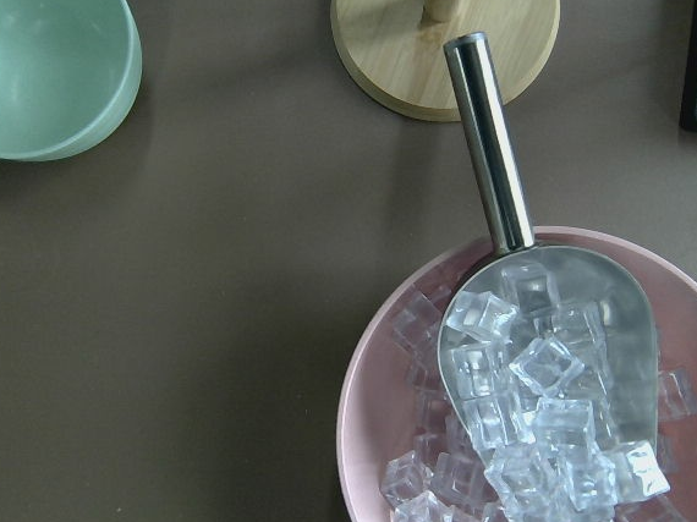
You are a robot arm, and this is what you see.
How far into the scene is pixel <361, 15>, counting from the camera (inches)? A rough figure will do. 15 in.
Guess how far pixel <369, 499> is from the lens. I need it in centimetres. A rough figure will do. 28 cm.
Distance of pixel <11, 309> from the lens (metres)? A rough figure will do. 0.38 m.
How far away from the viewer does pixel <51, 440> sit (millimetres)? 370 mm.
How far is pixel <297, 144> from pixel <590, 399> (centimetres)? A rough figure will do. 24 cm.
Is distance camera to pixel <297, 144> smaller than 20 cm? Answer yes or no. No.
